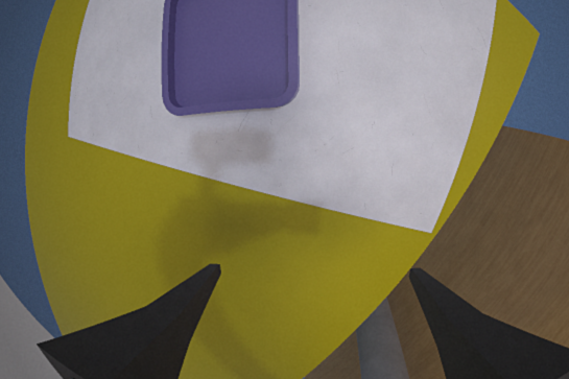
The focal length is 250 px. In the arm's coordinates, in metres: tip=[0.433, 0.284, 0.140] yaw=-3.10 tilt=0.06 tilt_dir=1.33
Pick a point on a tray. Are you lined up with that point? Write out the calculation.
Tray: at (231, 41)
Where the gripper would land: (319, 180)
Error right in the image ≈ -0.072 m
Error up in the image ≈ 0.113 m
Image right, in the arm's axes = (cos(yaw), sin(yaw)) = (cos(-3.10), sin(-3.10)) = (-0.999, -0.042)
Image up, in the arm's axes = (-sin(yaw), cos(yaw)) = (0.042, -0.999)
Move = error right × image right + error up × image up = -0.072 × (-0.999, -0.042) + 0.113 × (0.042, -0.999) = (0.077, -0.110) m
Target = tip + move = (0.433, 0.284) + (0.077, -0.110) = (0.510, 0.174) m
Length of the move = √(0.077² + (-0.110)²) = 0.134 m
Lined up (within 0.02 m)? 0.134 ≥ 0.02, so no
